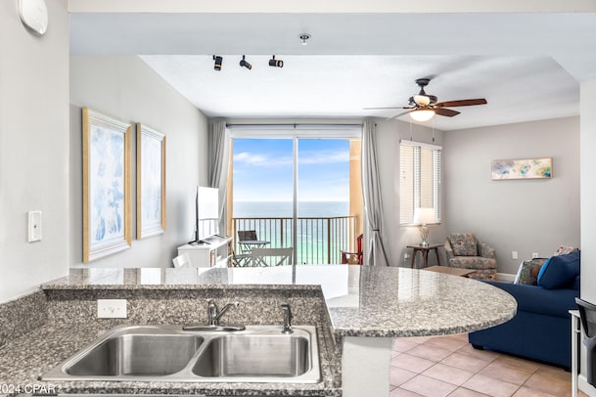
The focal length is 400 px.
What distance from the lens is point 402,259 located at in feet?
22.3

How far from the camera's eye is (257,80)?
439cm

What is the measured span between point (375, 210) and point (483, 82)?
2.67 metres

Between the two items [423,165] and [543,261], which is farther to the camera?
[423,165]

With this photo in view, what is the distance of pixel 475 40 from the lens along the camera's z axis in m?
2.14

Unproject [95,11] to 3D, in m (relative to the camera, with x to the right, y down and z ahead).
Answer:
(-0.91, -0.84, 1.80)

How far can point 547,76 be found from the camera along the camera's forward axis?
422cm

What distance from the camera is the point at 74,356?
1311mm

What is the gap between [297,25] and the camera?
1.96m

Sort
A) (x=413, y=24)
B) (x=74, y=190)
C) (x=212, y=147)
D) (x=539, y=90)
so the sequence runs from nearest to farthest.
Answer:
(x=413, y=24) → (x=74, y=190) → (x=539, y=90) → (x=212, y=147)

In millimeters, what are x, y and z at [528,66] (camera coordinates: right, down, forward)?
(2245, -1280, 3903)

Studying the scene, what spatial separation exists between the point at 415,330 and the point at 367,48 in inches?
66.6

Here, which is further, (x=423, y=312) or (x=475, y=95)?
(x=475, y=95)

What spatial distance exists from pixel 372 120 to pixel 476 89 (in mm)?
1983

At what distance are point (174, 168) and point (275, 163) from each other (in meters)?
2.61

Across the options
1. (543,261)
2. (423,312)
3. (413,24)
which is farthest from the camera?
(543,261)

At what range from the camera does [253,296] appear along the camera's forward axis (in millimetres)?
1629

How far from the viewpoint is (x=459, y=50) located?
91.8 inches

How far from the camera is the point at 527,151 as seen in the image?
6712mm

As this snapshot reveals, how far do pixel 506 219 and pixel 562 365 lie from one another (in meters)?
4.10

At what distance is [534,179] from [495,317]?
6.38m

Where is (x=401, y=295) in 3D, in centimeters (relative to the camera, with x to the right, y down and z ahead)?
(39, 37, 150)

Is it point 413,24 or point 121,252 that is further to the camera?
point 121,252
